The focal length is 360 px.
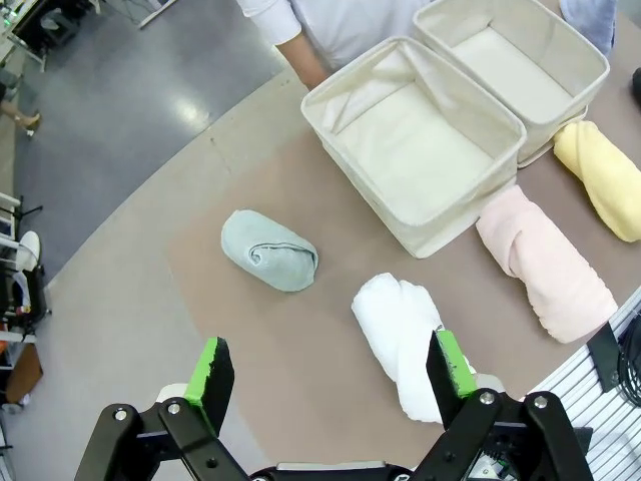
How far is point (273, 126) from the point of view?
68.72 inches

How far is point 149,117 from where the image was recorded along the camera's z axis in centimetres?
212.5

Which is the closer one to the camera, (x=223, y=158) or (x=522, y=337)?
(x=522, y=337)

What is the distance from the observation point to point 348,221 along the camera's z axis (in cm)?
59.0

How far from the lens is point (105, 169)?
2.142m

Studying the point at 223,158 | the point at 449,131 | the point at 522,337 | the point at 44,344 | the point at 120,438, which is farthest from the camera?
the point at 44,344

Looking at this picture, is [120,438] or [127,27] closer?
[120,438]

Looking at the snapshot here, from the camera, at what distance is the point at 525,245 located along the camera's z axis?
0.422 meters

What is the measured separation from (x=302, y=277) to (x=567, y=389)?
0.552 meters

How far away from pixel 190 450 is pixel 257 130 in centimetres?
183.1

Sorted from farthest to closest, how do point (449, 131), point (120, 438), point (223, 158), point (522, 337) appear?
point (223, 158) → point (449, 131) → point (522, 337) → point (120, 438)

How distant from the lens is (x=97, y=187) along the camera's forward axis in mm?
2125

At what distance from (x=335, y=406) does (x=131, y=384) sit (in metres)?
1.643

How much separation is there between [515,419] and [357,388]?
1.549ft

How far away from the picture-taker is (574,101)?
388 millimetres

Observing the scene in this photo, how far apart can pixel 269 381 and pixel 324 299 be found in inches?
6.50

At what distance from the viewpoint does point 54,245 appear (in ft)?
7.080

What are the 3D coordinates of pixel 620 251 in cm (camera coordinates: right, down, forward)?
(49.2, 1.0, 44.7)

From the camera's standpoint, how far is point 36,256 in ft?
6.998

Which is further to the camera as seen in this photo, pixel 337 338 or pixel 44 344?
pixel 44 344

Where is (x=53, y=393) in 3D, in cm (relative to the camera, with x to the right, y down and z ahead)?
(-183.5, 102.4, 186.4)

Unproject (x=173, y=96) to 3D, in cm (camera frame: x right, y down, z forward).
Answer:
(-95.3, -96.6, 210.3)

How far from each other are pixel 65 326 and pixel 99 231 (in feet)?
2.226
